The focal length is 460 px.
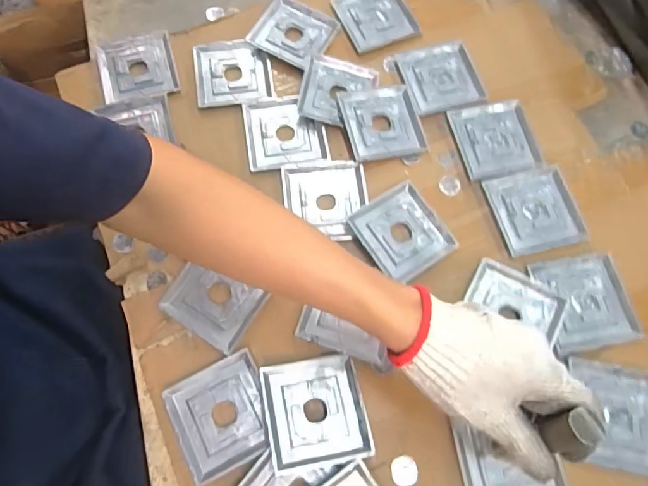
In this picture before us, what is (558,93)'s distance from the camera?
1.831 ft

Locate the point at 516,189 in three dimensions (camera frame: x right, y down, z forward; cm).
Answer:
(21.1, -6.0, 51.6)

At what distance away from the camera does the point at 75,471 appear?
43.1 cm

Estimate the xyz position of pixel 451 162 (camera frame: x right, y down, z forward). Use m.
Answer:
(0.143, -0.092, 0.525)

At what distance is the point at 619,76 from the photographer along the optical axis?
563 millimetres

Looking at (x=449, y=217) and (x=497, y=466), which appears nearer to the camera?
(x=497, y=466)

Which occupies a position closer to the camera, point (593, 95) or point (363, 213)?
point (363, 213)

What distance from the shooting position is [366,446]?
41.5 centimetres

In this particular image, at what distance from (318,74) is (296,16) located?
9.6cm

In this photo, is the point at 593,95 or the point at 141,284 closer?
the point at 141,284

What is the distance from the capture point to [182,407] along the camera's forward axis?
42.5 cm

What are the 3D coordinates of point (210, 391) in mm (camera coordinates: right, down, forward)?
(-108, 139, 431)

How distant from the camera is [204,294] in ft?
1.511

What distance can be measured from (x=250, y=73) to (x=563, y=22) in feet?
1.355

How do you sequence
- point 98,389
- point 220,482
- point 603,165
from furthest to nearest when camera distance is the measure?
point 603,165 > point 98,389 > point 220,482

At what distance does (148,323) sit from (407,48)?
0.437 metres

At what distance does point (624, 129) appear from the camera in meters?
0.549

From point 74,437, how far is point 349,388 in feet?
0.893

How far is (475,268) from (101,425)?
41.1 centimetres

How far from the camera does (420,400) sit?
1.465 ft

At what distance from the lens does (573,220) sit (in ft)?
1.680

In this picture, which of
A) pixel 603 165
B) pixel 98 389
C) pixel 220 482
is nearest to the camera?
pixel 220 482

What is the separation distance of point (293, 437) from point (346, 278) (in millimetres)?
174
